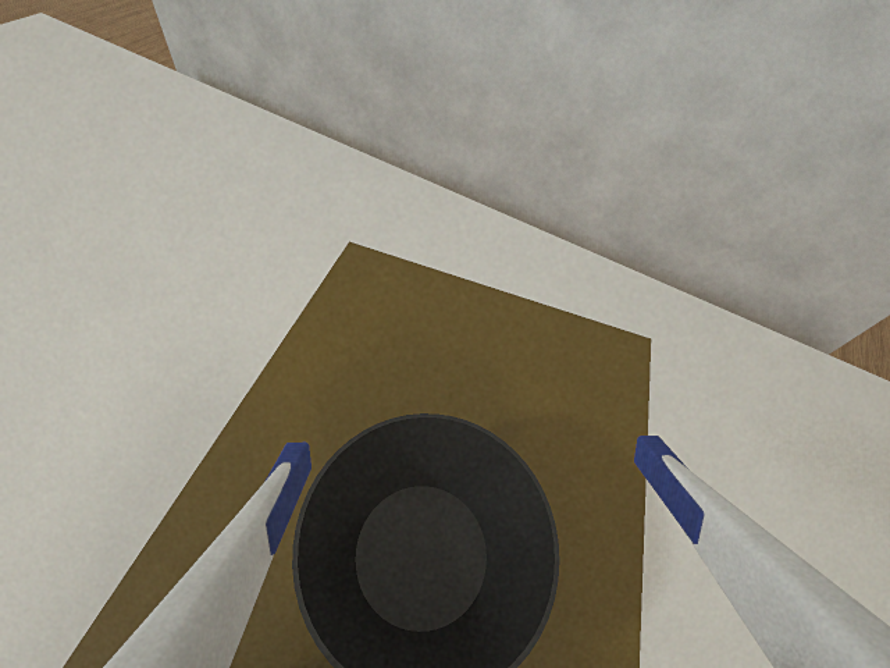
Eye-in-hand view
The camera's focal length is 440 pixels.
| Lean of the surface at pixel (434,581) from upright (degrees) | 90 deg |
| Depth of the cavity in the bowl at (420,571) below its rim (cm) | 5 cm |
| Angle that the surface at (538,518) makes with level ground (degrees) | 65 deg |
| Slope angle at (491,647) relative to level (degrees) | 64 deg |
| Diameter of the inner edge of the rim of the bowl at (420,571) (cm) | 13 cm |
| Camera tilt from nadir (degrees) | 36 deg |
